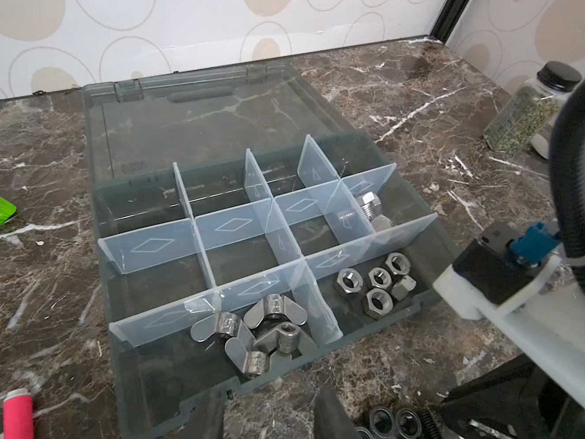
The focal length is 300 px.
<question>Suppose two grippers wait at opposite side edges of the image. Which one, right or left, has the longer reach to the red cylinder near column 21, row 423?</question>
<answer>right</answer>
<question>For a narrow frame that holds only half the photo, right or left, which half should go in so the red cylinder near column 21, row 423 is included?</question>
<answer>left</answer>
